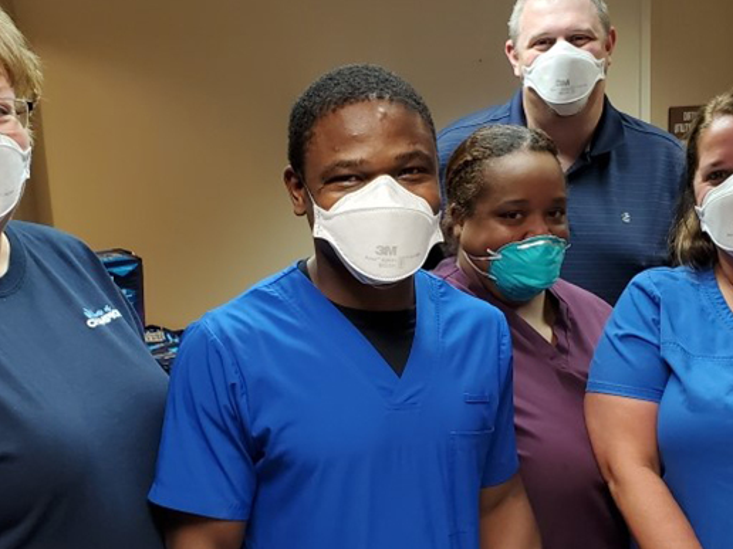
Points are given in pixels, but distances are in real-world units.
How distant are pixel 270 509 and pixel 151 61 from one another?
2.44 meters

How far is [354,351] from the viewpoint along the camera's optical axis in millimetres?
1058

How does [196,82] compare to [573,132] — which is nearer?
[573,132]

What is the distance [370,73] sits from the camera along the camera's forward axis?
1075 mm

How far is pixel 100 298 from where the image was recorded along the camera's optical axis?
1.21 m

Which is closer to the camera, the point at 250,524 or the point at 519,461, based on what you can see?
the point at 250,524

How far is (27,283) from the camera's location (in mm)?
1117

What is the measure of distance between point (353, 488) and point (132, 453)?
0.93 feet

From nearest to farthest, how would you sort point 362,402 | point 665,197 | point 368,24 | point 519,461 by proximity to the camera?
point 362,402 < point 519,461 < point 665,197 < point 368,24

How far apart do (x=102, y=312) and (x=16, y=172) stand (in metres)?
0.22

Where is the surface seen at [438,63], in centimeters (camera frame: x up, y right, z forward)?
(77, 26, 318)

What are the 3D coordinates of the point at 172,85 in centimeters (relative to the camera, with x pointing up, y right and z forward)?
(67, -69, 312)

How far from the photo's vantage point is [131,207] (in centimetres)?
329

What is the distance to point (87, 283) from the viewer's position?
1.21 metres

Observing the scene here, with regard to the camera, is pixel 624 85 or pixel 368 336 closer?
pixel 368 336

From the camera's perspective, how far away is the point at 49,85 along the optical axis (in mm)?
3277

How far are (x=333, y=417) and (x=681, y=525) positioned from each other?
0.55 meters

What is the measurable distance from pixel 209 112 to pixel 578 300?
2.00 m

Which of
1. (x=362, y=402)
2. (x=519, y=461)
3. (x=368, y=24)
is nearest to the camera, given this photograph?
(x=362, y=402)

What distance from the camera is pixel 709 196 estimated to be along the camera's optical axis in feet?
4.27

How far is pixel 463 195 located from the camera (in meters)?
1.41

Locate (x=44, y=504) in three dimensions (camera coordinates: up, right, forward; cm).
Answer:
(-25, -35, 97)

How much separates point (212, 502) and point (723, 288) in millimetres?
834
